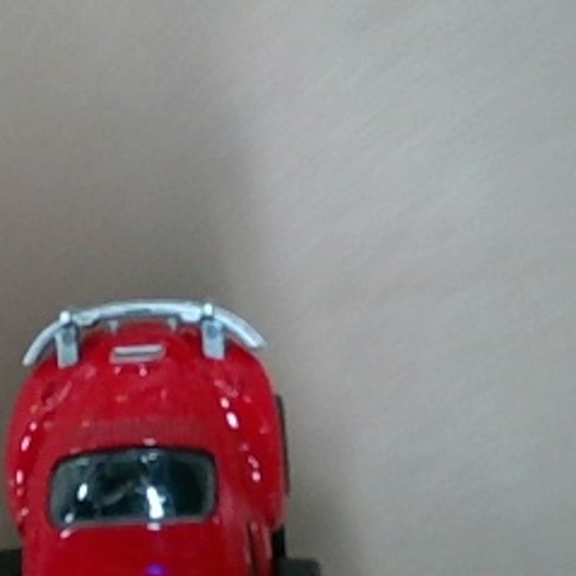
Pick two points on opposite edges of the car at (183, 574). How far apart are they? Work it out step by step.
Real span: about 3.8 cm
Edges: (22, 574), (273, 574)
Apparent span = 273 - 22 = 251 px
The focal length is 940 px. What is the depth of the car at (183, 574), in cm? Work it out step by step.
Distance = focal length * real span / apparent span = 940 * 3.8 / 251 = 14.2 cm
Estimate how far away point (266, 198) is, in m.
0.180
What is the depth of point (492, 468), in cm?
18.4
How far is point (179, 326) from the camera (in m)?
0.161
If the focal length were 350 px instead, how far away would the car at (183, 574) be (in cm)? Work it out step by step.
Distance = focal length * real span / apparent span = 350 * 3.8 / 251 = 5.3 cm
